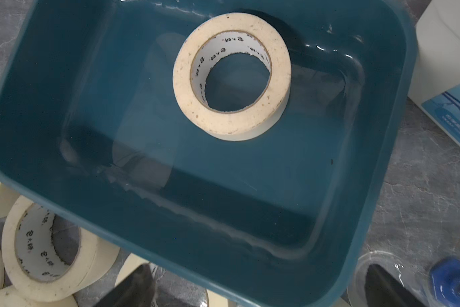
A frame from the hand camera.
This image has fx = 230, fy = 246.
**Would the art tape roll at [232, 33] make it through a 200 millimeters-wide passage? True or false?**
true

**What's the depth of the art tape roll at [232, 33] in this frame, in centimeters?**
roughly 22.5 centimeters

